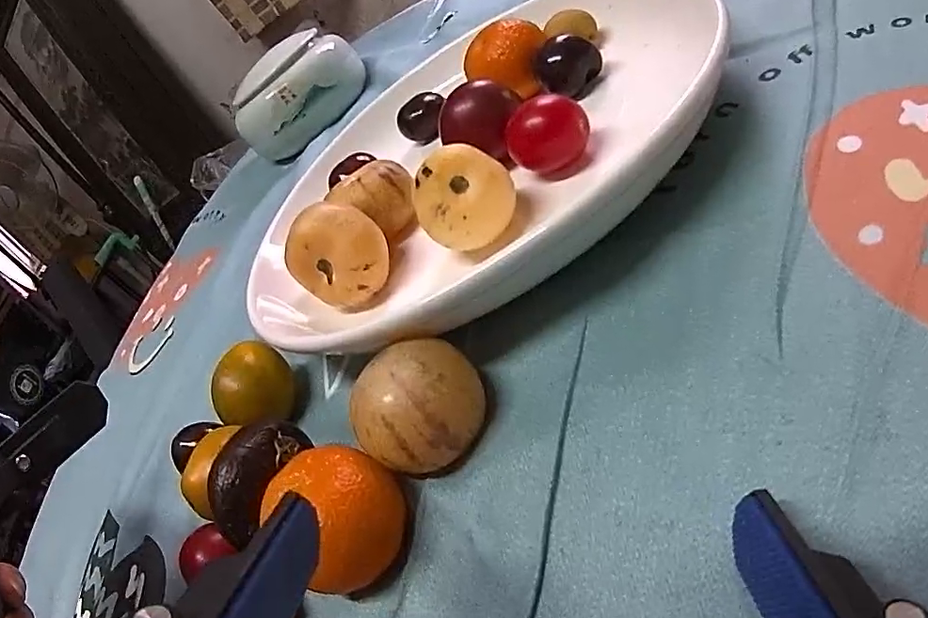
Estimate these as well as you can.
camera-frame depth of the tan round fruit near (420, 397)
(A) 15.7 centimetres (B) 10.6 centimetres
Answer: (A)
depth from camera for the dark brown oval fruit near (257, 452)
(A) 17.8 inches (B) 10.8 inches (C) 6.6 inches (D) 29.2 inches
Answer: (C)
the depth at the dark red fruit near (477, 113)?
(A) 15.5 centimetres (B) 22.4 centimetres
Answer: (B)
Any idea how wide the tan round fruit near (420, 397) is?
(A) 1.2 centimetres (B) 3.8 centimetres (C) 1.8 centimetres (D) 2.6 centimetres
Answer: (B)
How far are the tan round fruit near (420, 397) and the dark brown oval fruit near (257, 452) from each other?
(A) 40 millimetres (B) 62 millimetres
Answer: (B)
